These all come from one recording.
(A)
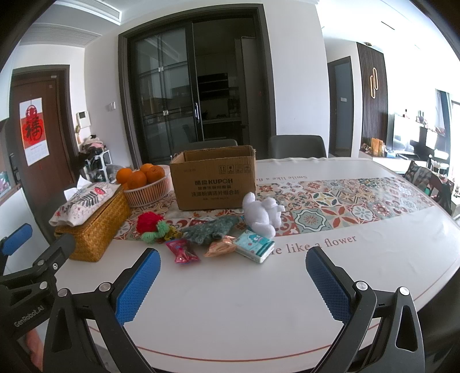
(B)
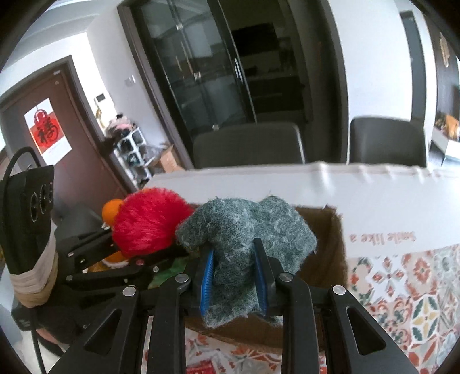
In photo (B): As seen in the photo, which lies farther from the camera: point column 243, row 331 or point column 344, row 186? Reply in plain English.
That would be point column 344, row 186.
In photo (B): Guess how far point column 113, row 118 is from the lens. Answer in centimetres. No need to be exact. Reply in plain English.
The camera is 144 centimetres from point column 113, row 118.
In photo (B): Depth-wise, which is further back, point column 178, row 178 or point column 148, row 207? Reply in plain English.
Point column 178, row 178 is deeper.
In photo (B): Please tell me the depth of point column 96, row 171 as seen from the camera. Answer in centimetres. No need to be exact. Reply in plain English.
Somewhere near 149 centimetres.
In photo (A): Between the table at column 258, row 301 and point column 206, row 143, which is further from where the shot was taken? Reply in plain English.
It's point column 206, row 143.
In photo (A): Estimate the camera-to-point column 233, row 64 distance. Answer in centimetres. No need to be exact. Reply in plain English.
That's 277 centimetres.
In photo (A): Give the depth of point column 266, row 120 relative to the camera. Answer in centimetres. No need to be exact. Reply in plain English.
Maybe 174 centimetres.
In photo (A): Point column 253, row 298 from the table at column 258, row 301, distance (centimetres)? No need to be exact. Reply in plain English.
1 centimetre
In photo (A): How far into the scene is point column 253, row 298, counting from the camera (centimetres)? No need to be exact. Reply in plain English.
Somewhere near 26 centimetres.
